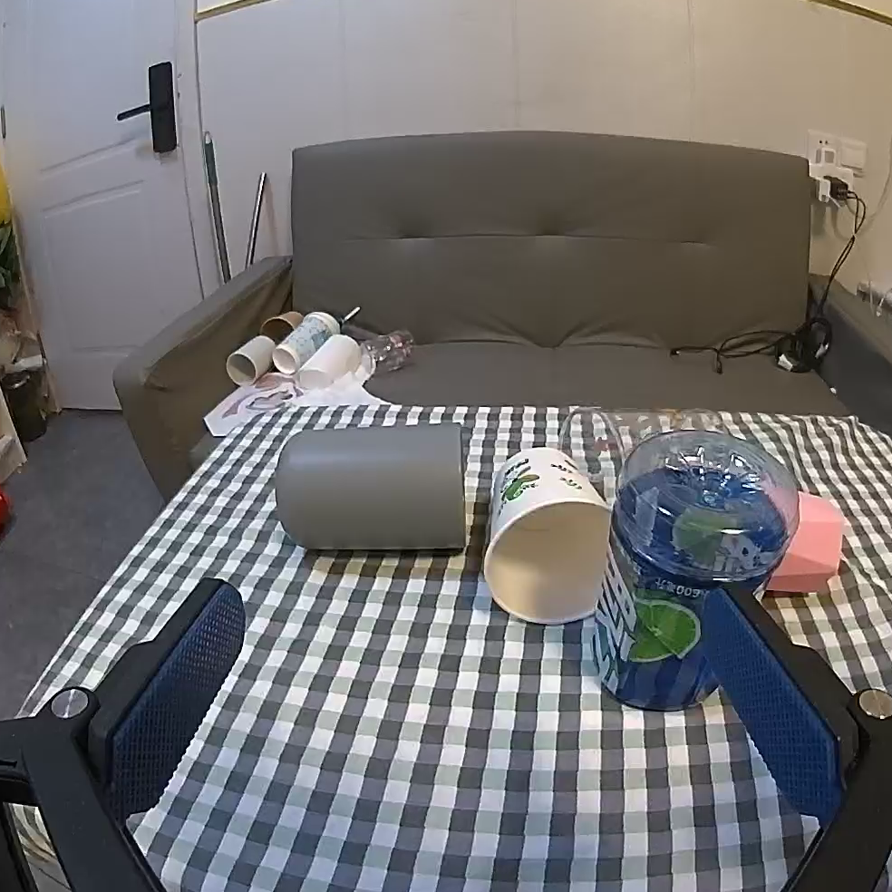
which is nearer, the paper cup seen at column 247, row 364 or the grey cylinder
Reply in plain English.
Weighing the paper cup seen at column 247, row 364 against the grey cylinder for camera distance, the nearer is the grey cylinder.

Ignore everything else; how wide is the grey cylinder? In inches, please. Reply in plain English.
From the image, the width of the grey cylinder is estimated at 2.6 inches.

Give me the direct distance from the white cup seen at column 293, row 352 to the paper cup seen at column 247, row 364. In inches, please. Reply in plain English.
distance from the white cup seen at column 293, row 352 to the paper cup seen at column 247, row 364 is roughly 3.8 inches

